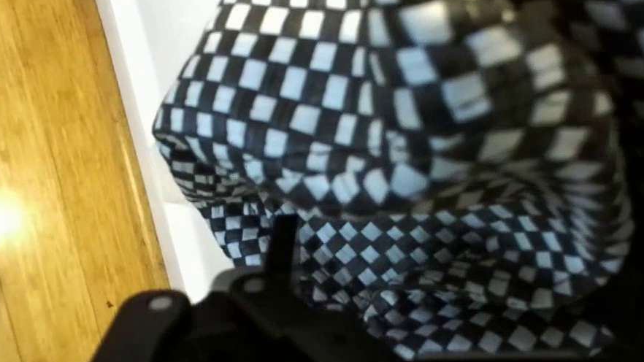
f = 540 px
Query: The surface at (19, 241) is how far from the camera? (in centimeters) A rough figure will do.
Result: 107
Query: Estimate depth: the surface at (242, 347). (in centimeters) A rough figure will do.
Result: 10
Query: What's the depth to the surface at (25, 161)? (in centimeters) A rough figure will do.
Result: 108
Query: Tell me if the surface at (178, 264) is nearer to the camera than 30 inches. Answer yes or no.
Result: No
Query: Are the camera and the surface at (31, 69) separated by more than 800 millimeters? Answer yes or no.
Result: Yes
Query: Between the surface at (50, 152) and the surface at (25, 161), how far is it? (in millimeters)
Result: 49
